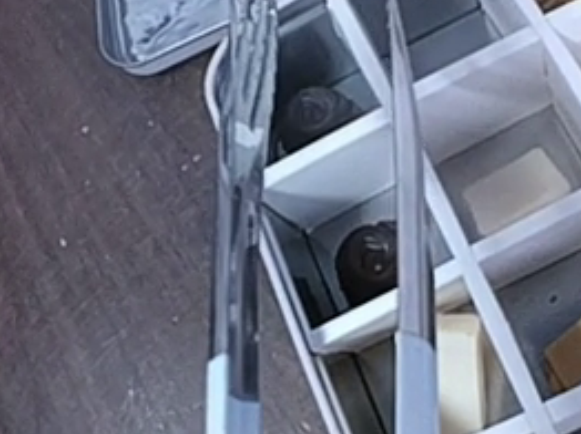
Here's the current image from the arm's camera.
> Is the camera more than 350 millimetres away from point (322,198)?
no
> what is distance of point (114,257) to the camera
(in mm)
275 millimetres
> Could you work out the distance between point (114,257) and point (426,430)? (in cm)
19.9 centimetres
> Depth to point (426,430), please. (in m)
0.096 metres
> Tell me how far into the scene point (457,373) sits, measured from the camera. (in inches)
7.3 inches
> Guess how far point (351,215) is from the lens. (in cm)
22.5 centimetres
